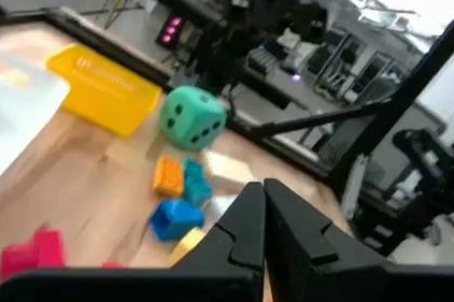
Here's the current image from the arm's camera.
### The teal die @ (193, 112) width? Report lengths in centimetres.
10.4

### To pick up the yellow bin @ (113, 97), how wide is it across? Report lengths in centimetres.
14.3

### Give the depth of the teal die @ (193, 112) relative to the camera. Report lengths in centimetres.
55.0

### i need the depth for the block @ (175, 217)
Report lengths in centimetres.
36.5

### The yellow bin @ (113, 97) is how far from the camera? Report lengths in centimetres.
46.7

